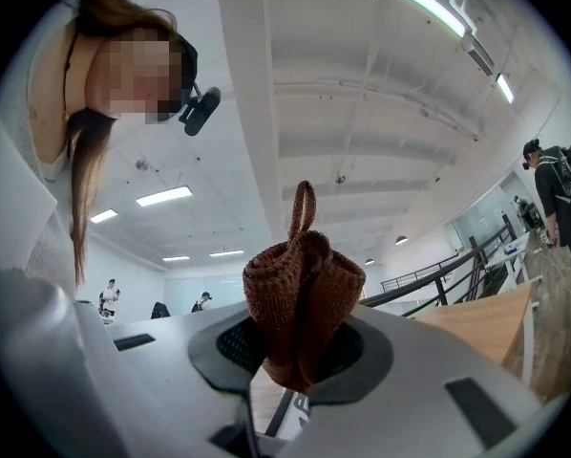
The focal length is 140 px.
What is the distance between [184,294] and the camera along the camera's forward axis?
5.933 meters

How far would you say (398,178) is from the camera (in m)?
3.791

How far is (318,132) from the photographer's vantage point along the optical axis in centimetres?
238.7

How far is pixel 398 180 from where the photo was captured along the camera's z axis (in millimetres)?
3882

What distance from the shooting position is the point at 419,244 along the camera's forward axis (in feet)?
17.645

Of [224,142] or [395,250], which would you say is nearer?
[224,142]

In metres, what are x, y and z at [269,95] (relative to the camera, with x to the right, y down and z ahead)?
(-0.106, -0.837, 0.709)

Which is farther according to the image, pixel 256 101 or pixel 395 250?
pixel 395 250

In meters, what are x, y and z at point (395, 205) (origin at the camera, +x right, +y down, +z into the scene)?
(4.707, -1.011, 5.211)

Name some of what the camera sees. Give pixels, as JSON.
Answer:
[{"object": "cloth", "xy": [302, 300]}]

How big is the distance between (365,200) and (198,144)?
16.830ft

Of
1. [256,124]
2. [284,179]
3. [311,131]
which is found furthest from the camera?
[284,179]

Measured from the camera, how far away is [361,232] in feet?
21.814

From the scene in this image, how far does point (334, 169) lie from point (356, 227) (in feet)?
11.942

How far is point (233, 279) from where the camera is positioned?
6.568 meters

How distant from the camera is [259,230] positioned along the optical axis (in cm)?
560.0

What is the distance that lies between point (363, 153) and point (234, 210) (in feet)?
12.635

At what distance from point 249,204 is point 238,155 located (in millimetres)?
1668
